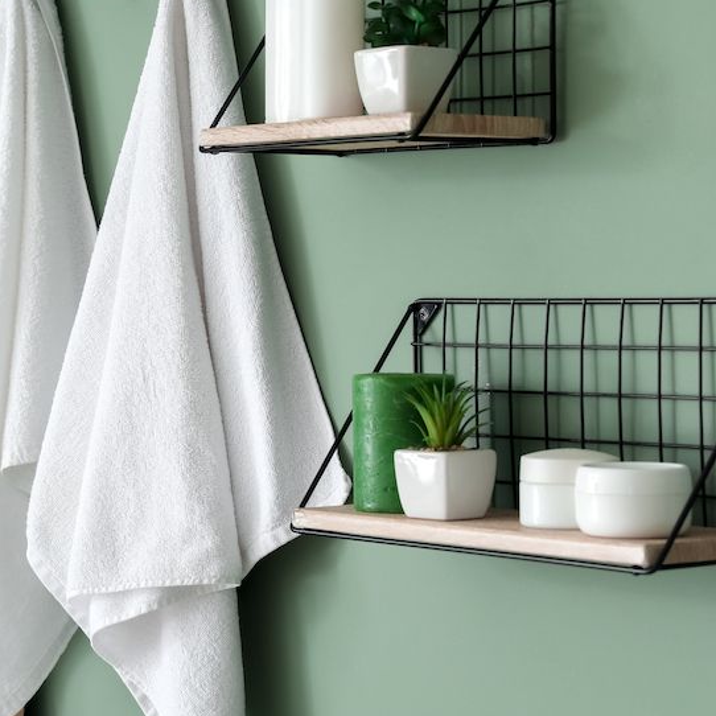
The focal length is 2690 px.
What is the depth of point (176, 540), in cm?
218.0
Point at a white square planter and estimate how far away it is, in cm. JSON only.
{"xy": [445, 482], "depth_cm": 195.4}
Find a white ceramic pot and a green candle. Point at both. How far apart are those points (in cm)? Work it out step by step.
White ceramic pot: at (630, 498), depth ≈ 184.0 cm
Green candle: at (382, 435), depth ≈ 202.5 cm
Difference across the image ≈ 15.8 cm
Depth difference = 202.5 - 184.0 = 18.5 cm
Total distance = √(difference across the image² + depth difference²) = √(15.8² + 18.5²) = 24.3 cm
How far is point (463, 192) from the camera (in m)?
2.083
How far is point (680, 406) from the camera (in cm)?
196.1
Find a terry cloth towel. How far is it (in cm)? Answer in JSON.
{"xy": [179, 410], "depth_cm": 218.7}
